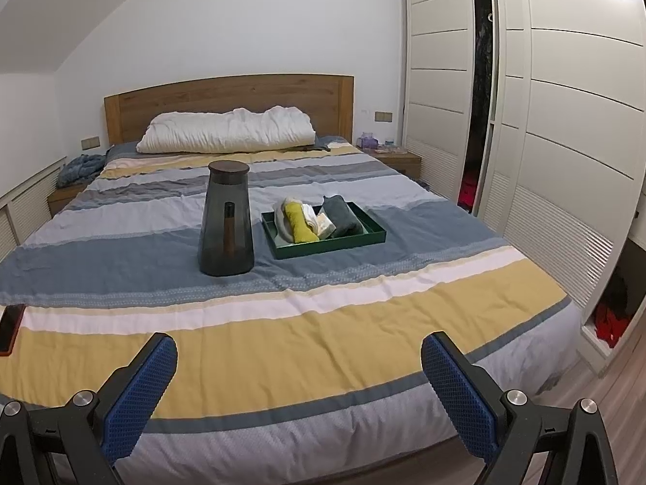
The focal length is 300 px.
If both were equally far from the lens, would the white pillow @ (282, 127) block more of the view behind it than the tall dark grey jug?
yes
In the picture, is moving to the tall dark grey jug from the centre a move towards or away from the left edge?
towards
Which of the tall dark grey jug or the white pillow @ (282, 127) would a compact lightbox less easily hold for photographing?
the white pillow
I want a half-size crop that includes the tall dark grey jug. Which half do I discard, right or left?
right
